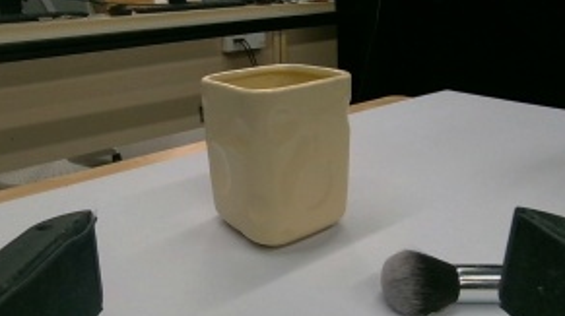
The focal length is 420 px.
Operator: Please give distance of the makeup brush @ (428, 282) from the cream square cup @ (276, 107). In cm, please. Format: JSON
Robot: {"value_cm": 12.7}
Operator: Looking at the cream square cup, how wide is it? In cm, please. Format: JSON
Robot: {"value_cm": 9.6}
